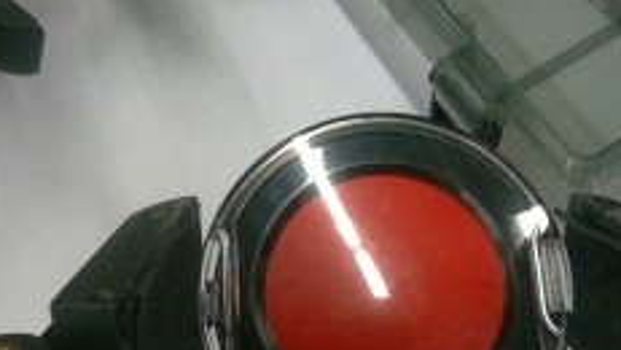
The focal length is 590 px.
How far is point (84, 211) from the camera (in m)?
0.21
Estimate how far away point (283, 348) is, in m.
0.09
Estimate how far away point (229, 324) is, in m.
0.09
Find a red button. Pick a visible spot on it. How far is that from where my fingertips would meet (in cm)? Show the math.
Where the fingertips would meet: at (386, 284), depth ≈ 11.2 cm
Red button: at (385, 294), depth ≈ 8.5 cm
Ahead = object depth - fingertip depth = 8.5 - 11.2 = -2.7 cm
Right of the fingertips ≈ -0.2 cm
Down from the fingertips ≈ 0.0 cm
Distance = √(ahead² + right² + down²) = √((-2.7)² + (-0.2)² + 0.0²) = 2.7 cm
